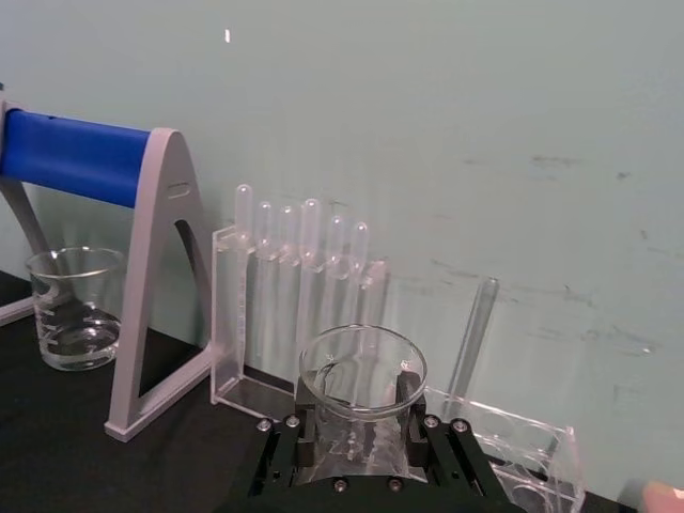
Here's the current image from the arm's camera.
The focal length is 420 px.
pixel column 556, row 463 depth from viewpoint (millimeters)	371
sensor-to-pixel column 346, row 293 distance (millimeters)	423
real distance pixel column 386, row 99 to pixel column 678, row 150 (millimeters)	213
